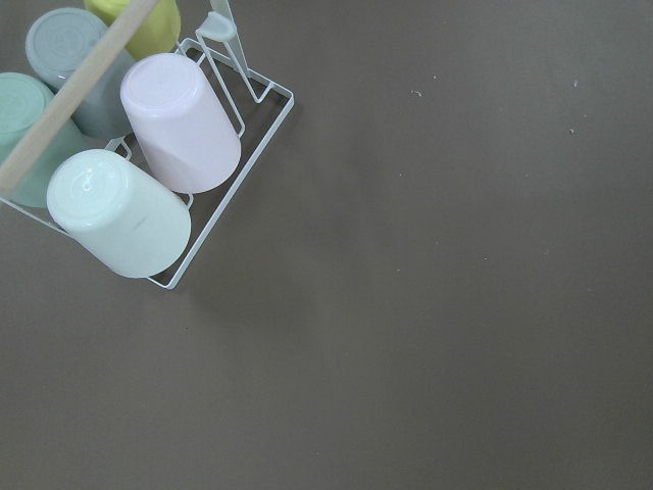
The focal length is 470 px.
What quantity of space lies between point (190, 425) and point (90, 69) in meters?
0.295

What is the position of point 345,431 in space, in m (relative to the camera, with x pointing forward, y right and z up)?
(0.416, 0.016, -0.161)

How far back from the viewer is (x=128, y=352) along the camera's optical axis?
43.1 centimetres

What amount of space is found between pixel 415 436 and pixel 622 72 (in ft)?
1.401

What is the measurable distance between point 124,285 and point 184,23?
285mm

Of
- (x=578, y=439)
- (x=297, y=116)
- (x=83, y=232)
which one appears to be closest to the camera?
(x=83, y=232)

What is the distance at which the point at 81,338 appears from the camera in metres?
0.434

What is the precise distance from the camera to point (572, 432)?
1.366 ft

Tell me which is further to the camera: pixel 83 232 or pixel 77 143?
pixel 77 143

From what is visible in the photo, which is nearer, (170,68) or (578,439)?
(170,68)

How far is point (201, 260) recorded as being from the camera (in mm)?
450

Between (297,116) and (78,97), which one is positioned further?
(297,116)

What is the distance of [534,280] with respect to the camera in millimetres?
447

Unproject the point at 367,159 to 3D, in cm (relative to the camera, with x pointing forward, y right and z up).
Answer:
(47.3, 4.1, 8.8)

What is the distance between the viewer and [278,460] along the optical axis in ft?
1.347

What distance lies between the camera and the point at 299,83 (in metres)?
0.492

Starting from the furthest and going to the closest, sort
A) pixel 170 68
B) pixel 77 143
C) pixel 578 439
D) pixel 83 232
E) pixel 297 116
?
pixel 297 116
pixel 578 439
pixel 77 143
pixel 170 68
pixel 83 232

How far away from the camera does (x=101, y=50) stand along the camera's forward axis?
0.316 m

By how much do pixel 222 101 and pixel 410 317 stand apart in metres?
0.286

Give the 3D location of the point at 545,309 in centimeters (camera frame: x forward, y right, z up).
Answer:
(44.0, 20.3, -5.8)

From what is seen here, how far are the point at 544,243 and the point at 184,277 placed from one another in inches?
13.54

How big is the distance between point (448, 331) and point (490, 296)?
5.2cm

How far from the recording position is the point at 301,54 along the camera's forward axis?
1.639ft
